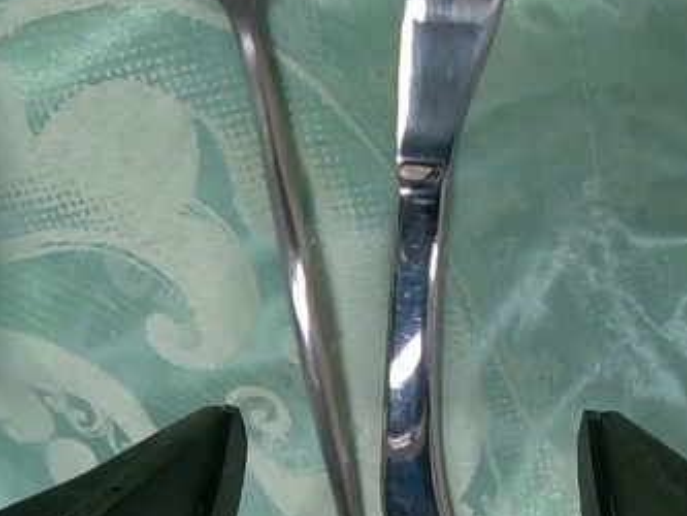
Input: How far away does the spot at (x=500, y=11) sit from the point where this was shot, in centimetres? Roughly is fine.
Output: The camera is 17 centimetres from the spot at (x=500, y=11).
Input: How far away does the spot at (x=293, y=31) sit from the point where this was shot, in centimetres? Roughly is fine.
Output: The camera is 18 centimetres from the spot at (x=293, y=31).
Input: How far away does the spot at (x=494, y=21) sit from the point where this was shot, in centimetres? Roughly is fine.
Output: The camera is 17 centimetres from the spot at (x=494, y=21).
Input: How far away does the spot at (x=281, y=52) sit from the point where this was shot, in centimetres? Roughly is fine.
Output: The camera is 18 centimetres from the spot at (x=281, y=52).
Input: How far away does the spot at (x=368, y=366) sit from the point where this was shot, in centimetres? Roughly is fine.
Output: The camera is 21 centimetres from the spot at (x=368, y=366).
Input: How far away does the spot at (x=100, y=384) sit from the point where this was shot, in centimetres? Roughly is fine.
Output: The camera is 22 centimetres from the spot at (x=100, y=384).
